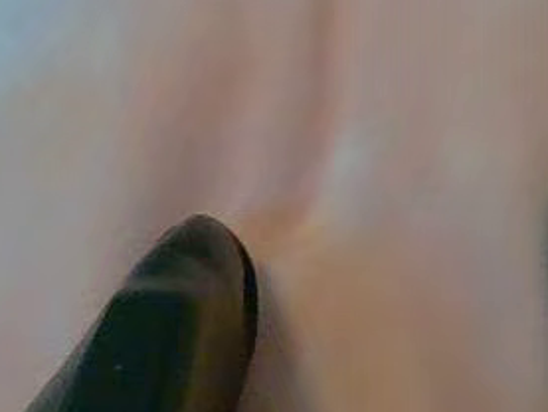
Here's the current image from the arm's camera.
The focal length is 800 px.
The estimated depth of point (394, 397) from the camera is 9.4 centimeters.
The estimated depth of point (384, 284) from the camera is 10.1 centimeters.
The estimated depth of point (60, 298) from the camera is 11.6 centimeters.
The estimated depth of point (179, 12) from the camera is 13.5 centimeters.
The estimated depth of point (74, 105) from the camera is 13.3 centimeters.
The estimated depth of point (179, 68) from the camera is 12.9 centimeters.
